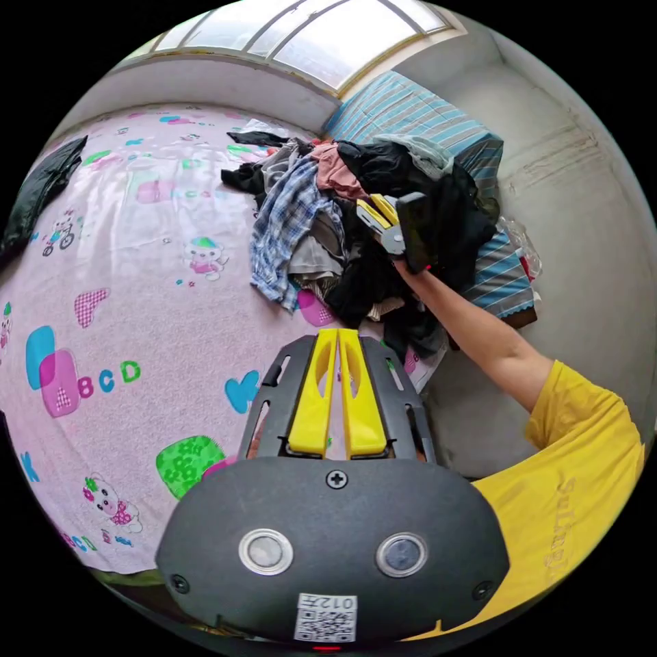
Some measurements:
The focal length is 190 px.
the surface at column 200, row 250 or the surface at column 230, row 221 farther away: surface at column 230, row 221
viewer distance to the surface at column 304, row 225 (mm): 551
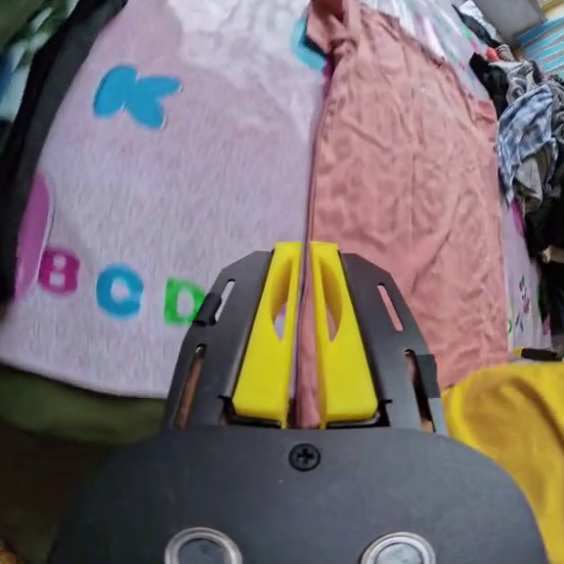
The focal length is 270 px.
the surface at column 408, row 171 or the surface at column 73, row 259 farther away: surface at column 408, row 171
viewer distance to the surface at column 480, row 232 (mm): 570
